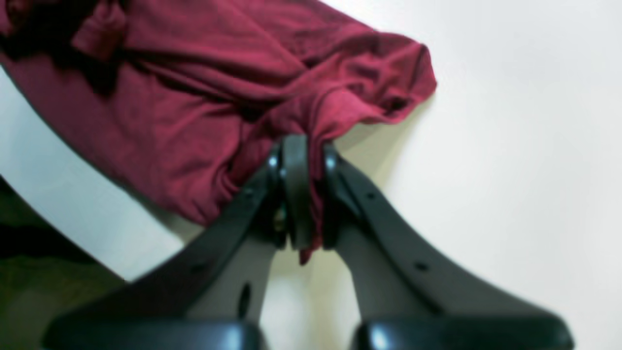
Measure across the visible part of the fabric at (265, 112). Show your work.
Real span ≈ 26.5 cm
Opposite edges: (39, 112), (408, 112)
Span in pixels = 408 - 39 = 369 px
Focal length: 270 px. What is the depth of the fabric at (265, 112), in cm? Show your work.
Depth = focal length * real span / span in pixels = 270 * 26.5 / 369 = 19.4 cm
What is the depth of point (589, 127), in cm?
21.7
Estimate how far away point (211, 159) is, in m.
0.182
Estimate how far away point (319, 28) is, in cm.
19.1
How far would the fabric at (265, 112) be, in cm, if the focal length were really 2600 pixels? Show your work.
Depth = focal length * real span / span in pixels = 2600 * 26.5 / 369 = 186.7 cm
